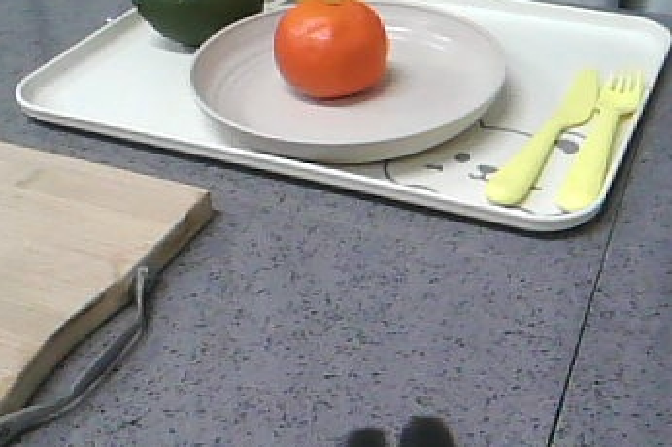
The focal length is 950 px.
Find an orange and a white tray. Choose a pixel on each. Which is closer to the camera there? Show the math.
Orange: pixel (329, 37), depth ≈ 57.1 cm
White tray: pixel (117, 82), depth ≈ 63.8 cm
Compare the depths: 57.1 < 63.8
Closer: orange
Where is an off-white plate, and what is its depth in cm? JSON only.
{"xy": [445, 63], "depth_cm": 64.9}
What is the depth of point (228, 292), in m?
0.47
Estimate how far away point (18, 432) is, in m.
0.39
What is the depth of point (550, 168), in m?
0.54
